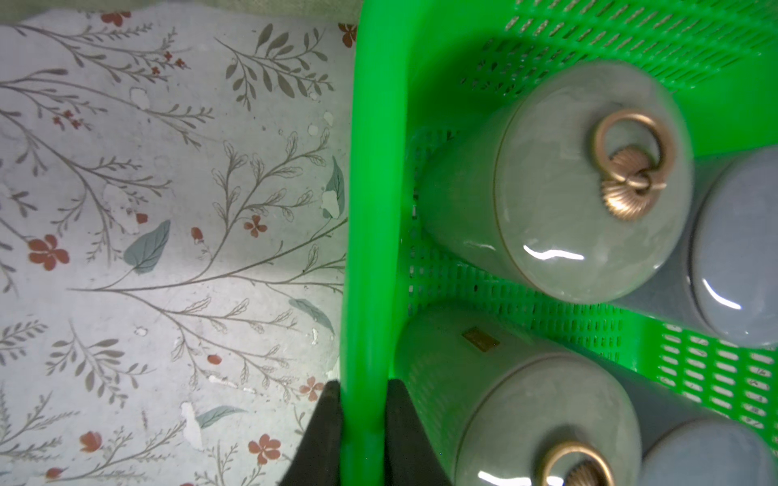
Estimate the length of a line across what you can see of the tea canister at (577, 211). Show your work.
Physical size ≈ 7.0 cm
Edge pixels: (512, 105), (628, 292)
Apparent size = √((628 - 512)² + (292 - 105)²) = 220 px
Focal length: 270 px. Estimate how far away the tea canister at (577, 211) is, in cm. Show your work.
Distance from the camera = focal length · physical size / apparent size = 270 · 7.0 / 220 = 8.6 cm
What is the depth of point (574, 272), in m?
0.09
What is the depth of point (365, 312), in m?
0.07
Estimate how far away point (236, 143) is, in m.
0.16
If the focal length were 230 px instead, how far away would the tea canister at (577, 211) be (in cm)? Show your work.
Distance from the camera = focal length · physical size / apparent size = 230 · 7.0 / 220 = 7.3 cm
